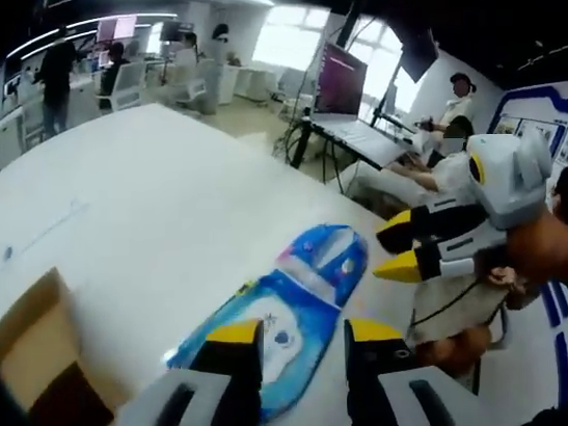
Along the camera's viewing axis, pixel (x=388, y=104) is 1.34 meters out.
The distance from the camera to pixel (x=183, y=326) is 0.21 meters.
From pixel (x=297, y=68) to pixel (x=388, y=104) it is 3.38 meters.
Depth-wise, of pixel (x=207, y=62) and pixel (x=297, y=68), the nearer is pixel (x=207, y=62).
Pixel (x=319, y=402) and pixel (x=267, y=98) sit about 4.71 meters from each other.
